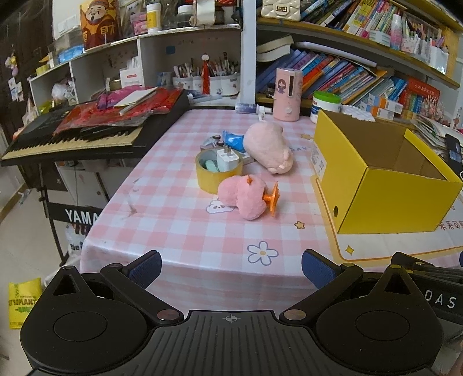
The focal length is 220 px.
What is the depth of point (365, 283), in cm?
8.0
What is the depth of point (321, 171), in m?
0.38
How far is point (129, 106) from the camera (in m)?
0.58
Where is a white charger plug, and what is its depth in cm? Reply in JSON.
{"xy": [227, 159], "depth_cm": 35.6}
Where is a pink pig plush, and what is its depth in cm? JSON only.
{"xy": [269, 147], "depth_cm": 37.6}
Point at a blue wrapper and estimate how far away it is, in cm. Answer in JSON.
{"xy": [234, 140], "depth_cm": 43.2}
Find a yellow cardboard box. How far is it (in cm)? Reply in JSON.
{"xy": [385, 185], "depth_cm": 23.2}
